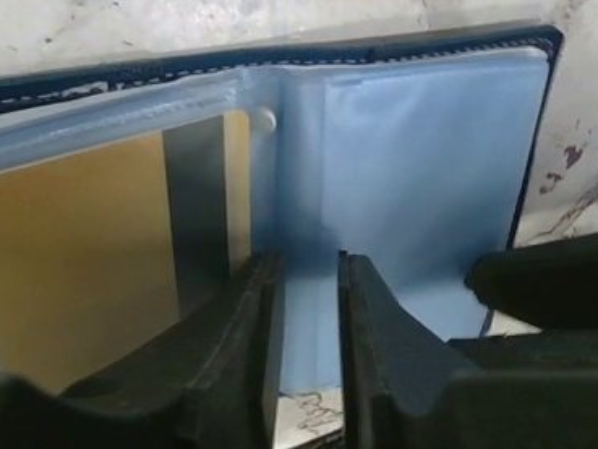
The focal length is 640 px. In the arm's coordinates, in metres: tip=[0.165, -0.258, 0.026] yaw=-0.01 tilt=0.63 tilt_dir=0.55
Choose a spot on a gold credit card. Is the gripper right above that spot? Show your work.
Gold credit card: pixel (94, 245)
Going straight down, the gripper lands at: (307, 264)
Error right in the image ≈ -0.045 m
Error up in the image ≈ 0.025 m
Image right, in the arm's axes = (cos(yaw), sin(yaw)) = (cos(-0.01), sin(-0.01)) = (1.000, -0.010)
Image up, in the arm's axes = (-sin(yaw), cos(yaw)) = (0.010, 1.000)
Move = error right · image right + error up · image up = -0.045 · (1.000, -0.010) + 0.025 · (0.010, 1.000) = (-0.045, 0.025) m
New position = tip + move = (0.165, -0.258) + (-0.045, 0.025) = (0.120, -0.233) m
Length of the move = √((-0.045)² + 0.025²) = 0.051 m
Lined up (within 0.02 m)? 0.051 ≥ 0.02, so no
